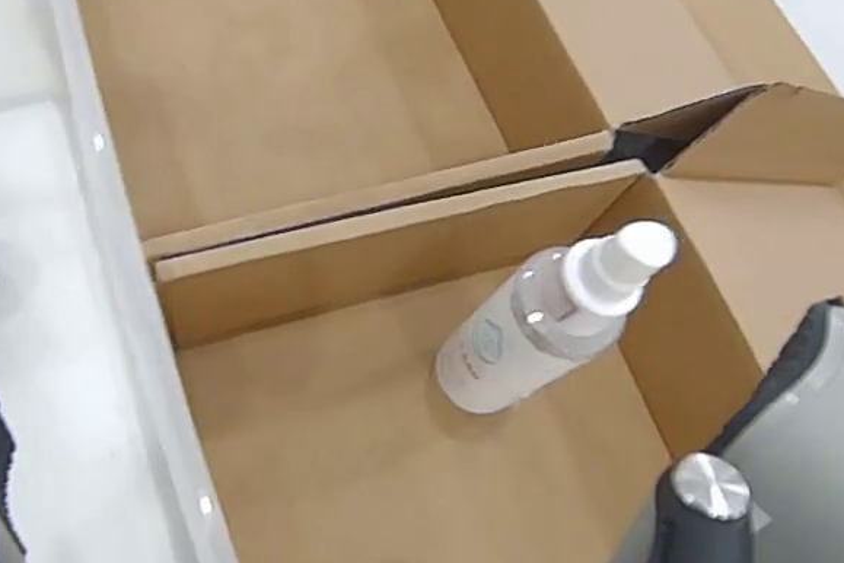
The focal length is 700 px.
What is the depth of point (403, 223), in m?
0.270
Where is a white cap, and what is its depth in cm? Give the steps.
Pixel: (604, 274)
Edges: (568, 291), (675, 251)
Size in pixels = √((675 − 568)² + (291 − 251)²) = 114 px
Real size ≈ 3.3 cm
Distance from the camera = focal length × real size ÷ size in pixels = 700 × 3.3 ÷ 114 = 20.3 cm
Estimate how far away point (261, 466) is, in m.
0.287
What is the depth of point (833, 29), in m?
1.457
